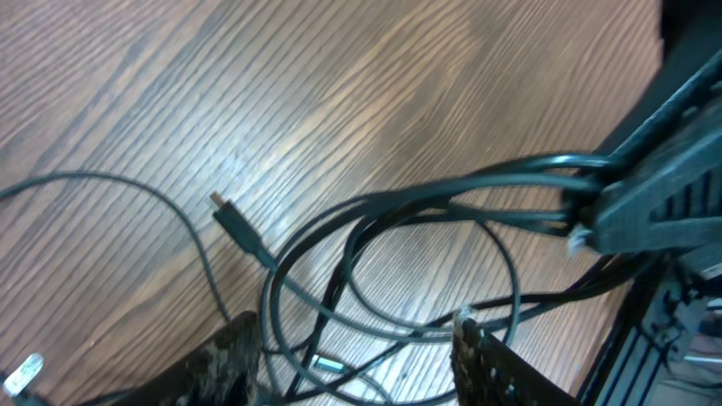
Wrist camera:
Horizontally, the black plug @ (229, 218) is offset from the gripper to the left.
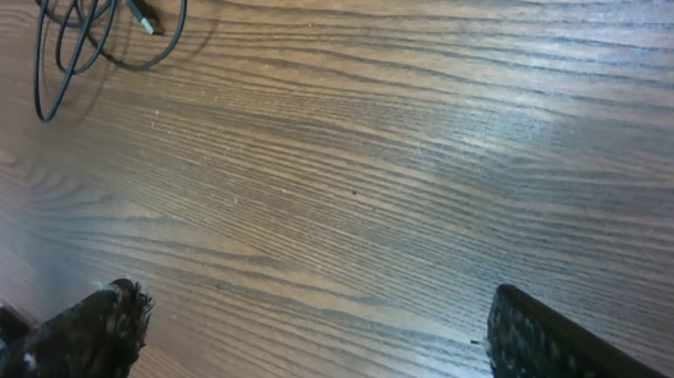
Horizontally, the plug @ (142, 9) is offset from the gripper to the left.
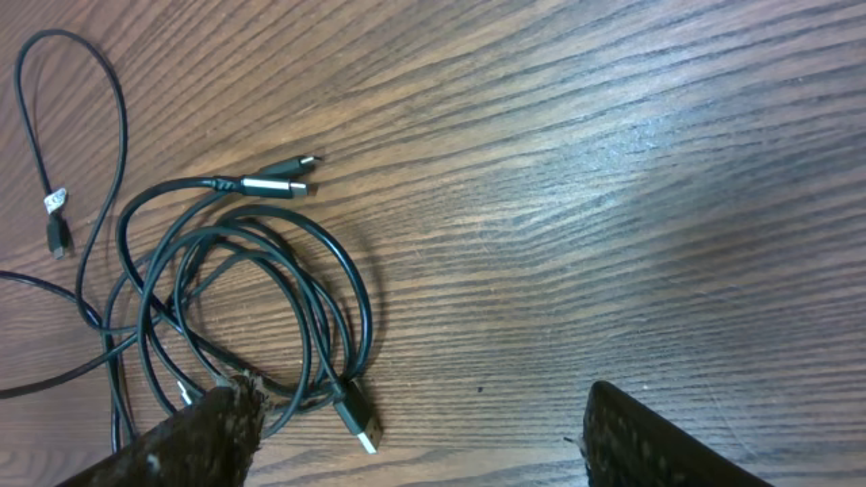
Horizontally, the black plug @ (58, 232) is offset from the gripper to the left.
